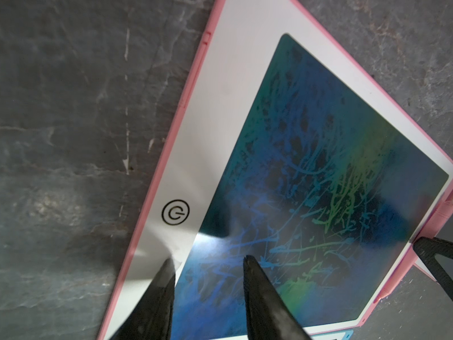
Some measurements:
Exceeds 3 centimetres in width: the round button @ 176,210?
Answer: no
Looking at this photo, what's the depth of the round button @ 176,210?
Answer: 89 millimetres or so.
